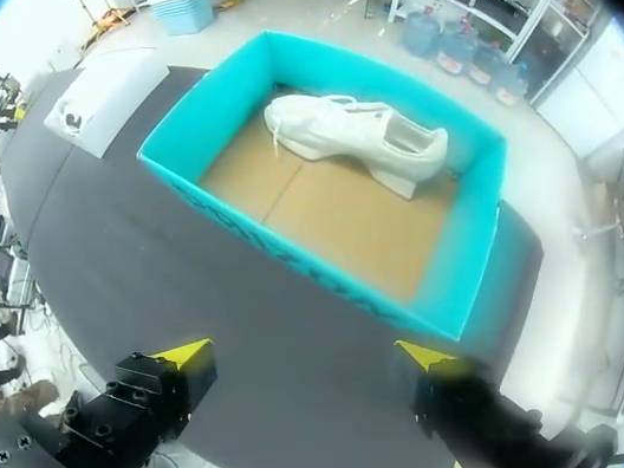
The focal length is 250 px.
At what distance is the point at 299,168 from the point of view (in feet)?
1.29

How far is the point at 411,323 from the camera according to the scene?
22.7 cm

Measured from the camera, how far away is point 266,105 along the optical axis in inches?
16.73

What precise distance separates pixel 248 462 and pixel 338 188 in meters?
0.49

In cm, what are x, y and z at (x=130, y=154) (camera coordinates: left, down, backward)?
(39.2, -18.5, -42.0)

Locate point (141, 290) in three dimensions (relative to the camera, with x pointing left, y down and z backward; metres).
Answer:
(0.294, 0.091, -0.349)

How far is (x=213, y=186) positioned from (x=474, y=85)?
2.26 m

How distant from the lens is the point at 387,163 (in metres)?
0.33

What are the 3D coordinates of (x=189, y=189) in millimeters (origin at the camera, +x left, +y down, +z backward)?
(127, -49, -237)

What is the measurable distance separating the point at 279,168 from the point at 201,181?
0.440 ft

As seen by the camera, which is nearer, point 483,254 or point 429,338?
point 483,254

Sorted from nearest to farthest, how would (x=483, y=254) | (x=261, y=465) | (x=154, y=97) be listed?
(x=483, y=254), (x=261, y=465), (x=154, y=97)

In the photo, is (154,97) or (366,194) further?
(154,97)

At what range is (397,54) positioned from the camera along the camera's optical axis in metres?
1.55

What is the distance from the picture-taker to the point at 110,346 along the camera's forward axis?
32.0cm

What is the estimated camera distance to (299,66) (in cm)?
35.5

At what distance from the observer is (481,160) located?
31.4cm

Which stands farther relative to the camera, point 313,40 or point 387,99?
point 387,99

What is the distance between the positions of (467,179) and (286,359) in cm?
40.7

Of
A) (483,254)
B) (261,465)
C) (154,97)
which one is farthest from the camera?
(154,97)

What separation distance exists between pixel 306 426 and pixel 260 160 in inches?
17.14

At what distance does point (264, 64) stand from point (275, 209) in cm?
26.0

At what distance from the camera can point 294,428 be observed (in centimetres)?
29.9
